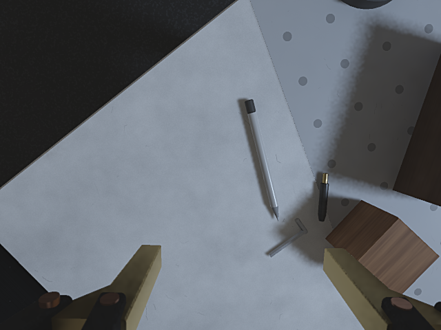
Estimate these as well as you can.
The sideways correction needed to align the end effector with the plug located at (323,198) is 10cm to the right.
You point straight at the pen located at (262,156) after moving 3cm to the right and 2cm up.
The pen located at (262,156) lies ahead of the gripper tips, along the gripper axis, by 17cm.
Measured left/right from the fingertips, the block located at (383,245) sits 14cm to the right.
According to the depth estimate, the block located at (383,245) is 24cm from the camera.
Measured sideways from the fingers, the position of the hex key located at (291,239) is 7cm to the right.
